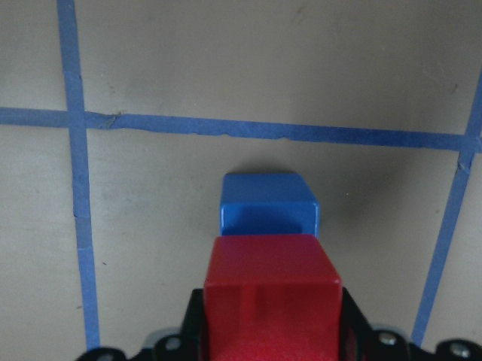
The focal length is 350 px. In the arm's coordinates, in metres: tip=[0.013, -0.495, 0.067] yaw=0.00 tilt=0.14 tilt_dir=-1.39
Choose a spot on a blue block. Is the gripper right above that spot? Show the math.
Blue block: pixel (275, 203)
Where the gripper would land: (268, 306)
Error right in the picture ~ 0.006 m
Error up in the picture ~ 0.042 m
Picture right, in the arm's axes = (cos(yaw), sin(yaw)) = (cos(0.00), sin(0.00)) = (1.000, 0.000)
Picture up, in the arm's axes = (-sin(yaw), cos(yaw)) = (0.000, 1.000)
Move = error right * picture right + error up * picture up = 0.006 * (1.000, 0.000) + 0.042 * (0.000, 1.000) = (0.006, 0.042) m
Goal = tip + move = (0.013, -0.495) + (0.006, 0.042) = (0.019, -0.453) m
Distance to move = sqrt(0.006**2 + 0.042**2) = 0.042 m
Lined up (within 0.02 m)? 0.042 >= 0.02, so no
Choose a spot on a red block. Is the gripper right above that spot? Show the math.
Red block: pixel (273, 286)
Where the gripper would land: (268, 306)
Error right in the picture ~ 0.000 m
Error up in the picture ~ 0.025 m
Picture right, in the arm's axes = (cos(yaw), sin(yaw)) = (cos(0.00), sin(0.00)) = (1.000, 0.000)
Picture up, in the arm's axes = (-sin(yaw), cos(yaw)) = (0.000, 1.000)
Move = error right * picture right + error up * picture up = 0.000 * (1.000, 0.000) + 0.025 * (0.000, 1.000) = (0.000, 0.025) m
Goal = tip + move = (0.013, -0.495) + (0.000, 0.025) = (0.013, -0.470) m
Distance to move = sqrt(0.000**2 + 0.025**2) = 0.025 m
Lined up (within 0.02 m)? 0.025 >= 0.02, so no
